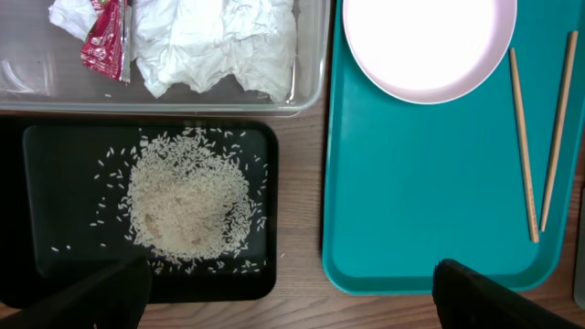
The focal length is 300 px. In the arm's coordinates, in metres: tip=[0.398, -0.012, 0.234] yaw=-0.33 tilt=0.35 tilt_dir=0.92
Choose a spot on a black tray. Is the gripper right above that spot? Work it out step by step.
Black tray: at (61, 144)
Going straight down, the gripper lands at: (268, 168)
Offset right in the picture ≈ -0.213 m
Offset up in the picture ≈ 0.026 m
Picture right, in the arm's axes = (cos(yaw), sin(yaw)) = (cos(-0.33), sin(-0.33)) = (0.946, -0.324)
Picture up, in the arm's axes = (-sin(yaw), cos(yaw)) = (0.324, 0.946)
Move = offset right * picture right + offset up * picture up = -0.213 * (0.946, -0.324) + 0.026 * (0.324, 0.946) = (-0.193, 0.094) m
Goal = tip + move = (0.398, -0.012) + (-0.193, 0.094) = (0.205, 0.082) m
Length of the move = sqrt((-0.193)^2 + 0.094^2) = 0.215 m
Lined up (within 0.02 m)? 0.215 >= 0.02, so no
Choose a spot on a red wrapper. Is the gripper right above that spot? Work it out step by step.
Red wrapper: at (106, 47)
Going straight down, the gripper lands at: (268, 168)
Offset right in the picture ≈ -0.139 m
Offset up in the picture ≈ 0.113 m
Picture right, in the arm's axes = (cos(yaw), sin(yaw)) = (cos(-0.33), sin(-0.33)) = (0.946, -0.324)
Picture up, in the arm's axes = (-sin(yaw), cos(yaw)) = (0.324, 0.946)
Move = offset right * picture right + offset up * picture up = -0.139 * (0.946, -0.324) + 0.113 * (0.324, 0.946) = (-0.095, 0.152) m
Goal = tip + move = (0.398, -0.012) + (-0.095, 0.152) = (0.303, 0.140) m
Length of the move = sqrt((-0.095)^2 + 0.152^2) = 0.179 m
Lined up (within 0.02 m)? 0.179 >= 0.02, so no
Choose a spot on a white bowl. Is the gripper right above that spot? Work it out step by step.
White bowl: at (430, 45)
Going straight down, the gripper lands at: (268, 168)
Offset right in the picture ≈ 0.178 m
Offset up in the picture ≈ 0.137 m
Picture right, in the arm's axes = (cos(yaw), sin(yaw)) = (cos(-0.33), sin(-0.33)) = (0.946, -0.324)
Picture up, in the arm's axes = (-sin(yaw), cos(yaw)) = (0.324, 0.946)
Move = offset right * picture right + offset up * picture up = 0.178 * (0.946, -0.324) + 0.137 * (0.324, 0.946) = (0.213, 0.072) m
Goal = tip + move = (0.398, -0.012) + (0.213, 0.072) = (0.611, 0.060) m
Length of the move = sqrt(0.213^2 + 0.072^2) = 0.225 m
Lined up (within 0.02 m)? 0.225 >= 0.02, so no
